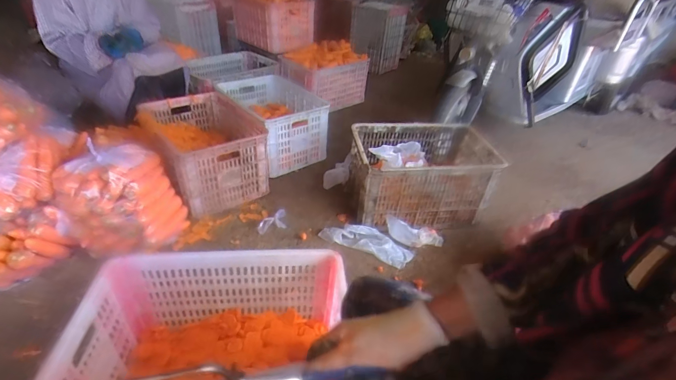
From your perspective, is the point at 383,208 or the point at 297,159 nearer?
the point at 383,208

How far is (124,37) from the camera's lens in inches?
64.70

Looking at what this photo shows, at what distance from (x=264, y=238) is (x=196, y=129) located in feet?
2.424

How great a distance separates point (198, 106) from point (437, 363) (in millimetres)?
1628

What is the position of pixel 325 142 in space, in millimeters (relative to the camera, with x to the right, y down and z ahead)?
(-67, -249, 1826)

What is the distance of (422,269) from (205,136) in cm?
119.7

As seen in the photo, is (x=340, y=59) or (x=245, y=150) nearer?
(x=245, y=150)

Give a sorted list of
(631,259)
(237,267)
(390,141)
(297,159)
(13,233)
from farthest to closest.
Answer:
(297,159)
(390,141)
(13,233)
(237,267)
(631,259)

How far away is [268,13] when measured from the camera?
2.166m

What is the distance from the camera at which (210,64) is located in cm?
216.7

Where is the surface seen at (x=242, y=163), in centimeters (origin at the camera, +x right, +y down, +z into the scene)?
(-39.2, -11.1, 141.9)

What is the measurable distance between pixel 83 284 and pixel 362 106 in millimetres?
2045

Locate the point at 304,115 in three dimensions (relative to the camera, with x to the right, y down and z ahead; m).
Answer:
(-0.159, -0.358, 1.652)

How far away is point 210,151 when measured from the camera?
4.278 feet

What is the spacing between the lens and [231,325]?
0.910 m

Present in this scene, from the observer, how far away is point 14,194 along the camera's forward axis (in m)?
1.013

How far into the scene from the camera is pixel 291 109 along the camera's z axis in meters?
2.010

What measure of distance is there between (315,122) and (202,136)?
0.558m

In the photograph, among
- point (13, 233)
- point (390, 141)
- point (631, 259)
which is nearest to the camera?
point (631, 259)

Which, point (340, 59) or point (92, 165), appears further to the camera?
point (340, 59)

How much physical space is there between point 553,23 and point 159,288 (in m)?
1.952

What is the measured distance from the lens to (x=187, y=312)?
37.15 inches

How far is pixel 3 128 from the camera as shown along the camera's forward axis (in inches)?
38.89
